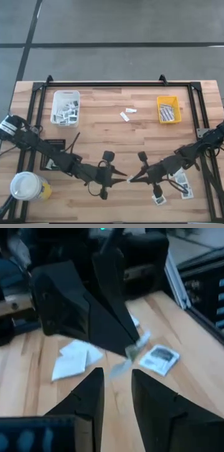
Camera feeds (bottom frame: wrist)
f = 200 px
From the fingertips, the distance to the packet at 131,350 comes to 1.8 centimeters.
